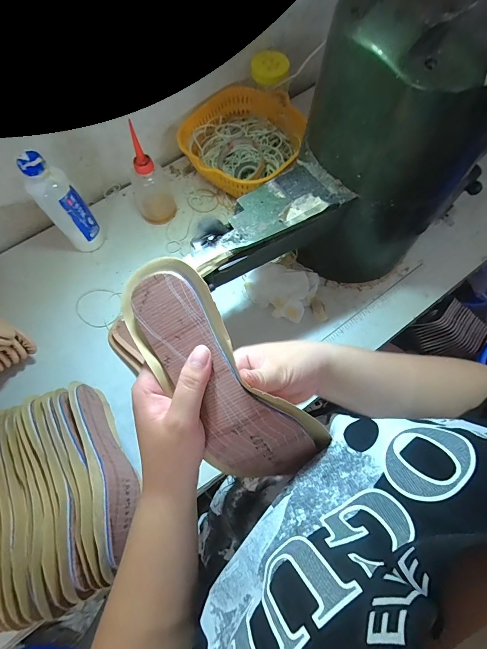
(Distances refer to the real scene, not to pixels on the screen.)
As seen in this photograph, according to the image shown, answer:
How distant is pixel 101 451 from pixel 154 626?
0.20 meters

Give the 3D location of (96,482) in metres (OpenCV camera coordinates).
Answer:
(-0.168, 0.179, 0.361)

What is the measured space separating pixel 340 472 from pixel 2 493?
0.37 metres

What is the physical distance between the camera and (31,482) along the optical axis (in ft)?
1.19

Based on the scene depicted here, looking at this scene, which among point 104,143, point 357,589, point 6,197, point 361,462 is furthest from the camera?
point 104,143

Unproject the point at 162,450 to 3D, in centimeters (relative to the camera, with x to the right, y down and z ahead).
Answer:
(-6.2, 9.6, 24.1)

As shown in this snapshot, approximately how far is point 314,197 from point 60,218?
1.210 feet

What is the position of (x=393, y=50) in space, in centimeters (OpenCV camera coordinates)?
(12.4, -22.6, 26.3)

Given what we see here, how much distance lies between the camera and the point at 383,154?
1.096 ft

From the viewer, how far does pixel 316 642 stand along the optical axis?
0.536ft

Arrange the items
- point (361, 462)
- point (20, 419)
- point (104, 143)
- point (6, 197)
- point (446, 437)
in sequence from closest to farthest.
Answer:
point (446, 437) → point (361, 462) → point (20, 419) → point (6, 197) → point (104, 143)

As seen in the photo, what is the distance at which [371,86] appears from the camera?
0.29 m

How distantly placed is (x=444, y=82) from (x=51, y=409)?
21.21 inches

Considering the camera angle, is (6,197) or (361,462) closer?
(361,462)

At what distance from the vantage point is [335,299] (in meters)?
0.53

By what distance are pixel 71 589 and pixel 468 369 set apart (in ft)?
1.59

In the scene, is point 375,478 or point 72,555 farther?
point 72,555

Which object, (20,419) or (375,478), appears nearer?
(375,478)

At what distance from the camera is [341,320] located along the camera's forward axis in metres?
0.52

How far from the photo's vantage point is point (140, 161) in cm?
47.7

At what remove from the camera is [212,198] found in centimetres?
59.2

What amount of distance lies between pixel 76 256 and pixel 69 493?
37.3 centimetres

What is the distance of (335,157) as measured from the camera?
36.5cm
